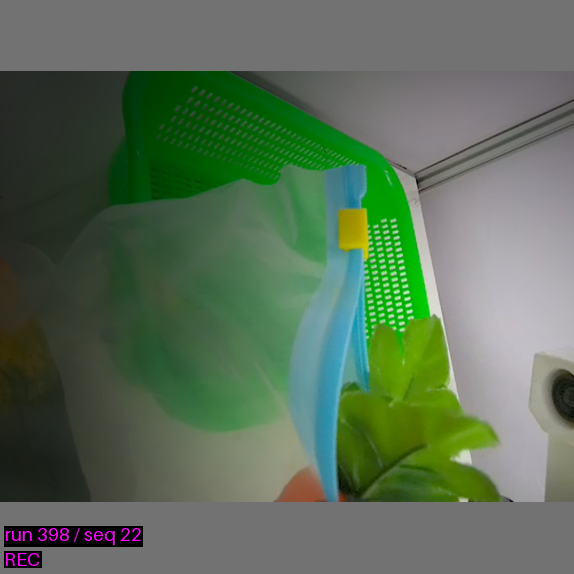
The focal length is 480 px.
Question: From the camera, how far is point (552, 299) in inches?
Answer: 29.4 inches

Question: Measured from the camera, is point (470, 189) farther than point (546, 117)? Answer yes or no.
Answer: Yes

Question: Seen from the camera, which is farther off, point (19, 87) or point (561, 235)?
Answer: Point (561, 235)

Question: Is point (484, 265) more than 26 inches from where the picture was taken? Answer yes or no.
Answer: Yes

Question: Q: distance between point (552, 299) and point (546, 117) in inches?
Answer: 11.1 inches

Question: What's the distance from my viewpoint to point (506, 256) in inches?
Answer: 31.5 inches

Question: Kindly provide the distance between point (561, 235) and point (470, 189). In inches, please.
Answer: 7.2 inches

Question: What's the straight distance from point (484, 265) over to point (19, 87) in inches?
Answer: 28.4 inches

